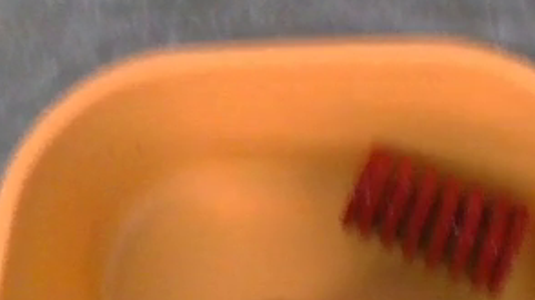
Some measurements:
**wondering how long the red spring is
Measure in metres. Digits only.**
0.049

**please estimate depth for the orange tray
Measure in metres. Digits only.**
0.238

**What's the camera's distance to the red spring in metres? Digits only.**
0.207

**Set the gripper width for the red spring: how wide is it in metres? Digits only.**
0.026

